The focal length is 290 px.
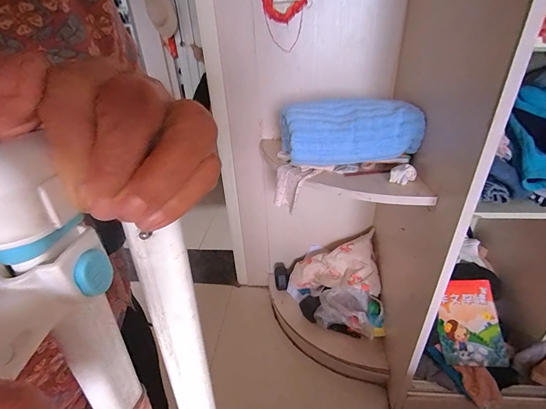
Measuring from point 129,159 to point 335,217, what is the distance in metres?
1.244

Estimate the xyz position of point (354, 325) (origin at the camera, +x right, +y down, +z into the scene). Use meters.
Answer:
(0.298, 0.444, 1.042)

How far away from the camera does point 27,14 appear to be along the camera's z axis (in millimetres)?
154

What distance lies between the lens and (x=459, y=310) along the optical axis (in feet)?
3.557

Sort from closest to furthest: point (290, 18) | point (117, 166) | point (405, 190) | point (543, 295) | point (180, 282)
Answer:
point (117, 166)
point (180, 282)
point (405, 190)
point (290, 18)
point (543, 295)

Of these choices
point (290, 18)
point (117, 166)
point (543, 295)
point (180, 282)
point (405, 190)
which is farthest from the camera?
point (543, 295)

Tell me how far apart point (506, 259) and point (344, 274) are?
0.656m

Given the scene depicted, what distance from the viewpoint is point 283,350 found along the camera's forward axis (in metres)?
1.320

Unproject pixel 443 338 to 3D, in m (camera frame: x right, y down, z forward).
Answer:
(0.627, 0.496, 1.040)

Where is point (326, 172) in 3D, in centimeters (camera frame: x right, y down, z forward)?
(15.8, -9.5, 84.9)

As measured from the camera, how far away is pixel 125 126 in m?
0.104

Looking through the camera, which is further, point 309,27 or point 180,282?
point 309,27

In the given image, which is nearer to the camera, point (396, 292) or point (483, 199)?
point (483, 199)

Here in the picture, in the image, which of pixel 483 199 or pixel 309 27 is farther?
pixel 309 27

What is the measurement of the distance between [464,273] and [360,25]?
1.076 meters

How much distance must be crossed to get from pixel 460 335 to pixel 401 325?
0.670ft

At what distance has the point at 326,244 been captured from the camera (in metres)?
1.372

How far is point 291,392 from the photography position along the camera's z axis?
47.08 inches

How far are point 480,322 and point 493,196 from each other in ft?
1.997

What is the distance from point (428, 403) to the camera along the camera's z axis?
998mm

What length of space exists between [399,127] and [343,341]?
86.0 centimetres

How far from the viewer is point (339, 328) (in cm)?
122.7

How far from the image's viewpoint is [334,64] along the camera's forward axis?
3.187 ft
